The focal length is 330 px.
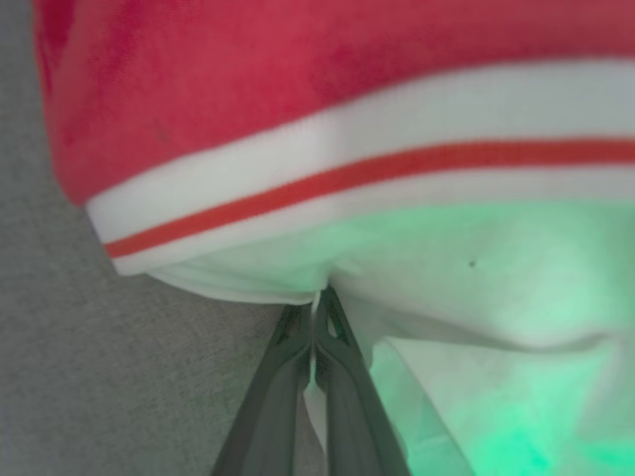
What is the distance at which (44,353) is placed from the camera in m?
0.085

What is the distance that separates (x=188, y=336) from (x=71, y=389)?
1.44 inches

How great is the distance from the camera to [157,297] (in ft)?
0.287

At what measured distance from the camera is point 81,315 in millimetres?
86

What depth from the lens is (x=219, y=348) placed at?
0.090m

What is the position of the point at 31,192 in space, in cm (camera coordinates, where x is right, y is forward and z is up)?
(-7.6, 8.4, 1.2)

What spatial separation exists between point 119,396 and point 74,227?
4.9 cm

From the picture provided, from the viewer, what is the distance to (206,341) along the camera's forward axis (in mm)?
90

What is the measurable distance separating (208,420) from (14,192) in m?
0.082

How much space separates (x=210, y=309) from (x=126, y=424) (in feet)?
0.139

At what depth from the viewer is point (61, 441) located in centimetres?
8.6

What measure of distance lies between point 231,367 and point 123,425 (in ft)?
0.117

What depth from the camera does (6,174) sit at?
84 millimetres

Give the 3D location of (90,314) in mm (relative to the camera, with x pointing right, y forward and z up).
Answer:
(-62, 86, -21)

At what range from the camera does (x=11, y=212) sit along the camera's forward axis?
0.084 meters

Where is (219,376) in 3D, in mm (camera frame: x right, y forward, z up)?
(-28, 90, -40)

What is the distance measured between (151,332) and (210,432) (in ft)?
0.113

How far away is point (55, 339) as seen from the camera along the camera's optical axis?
85 millimetres
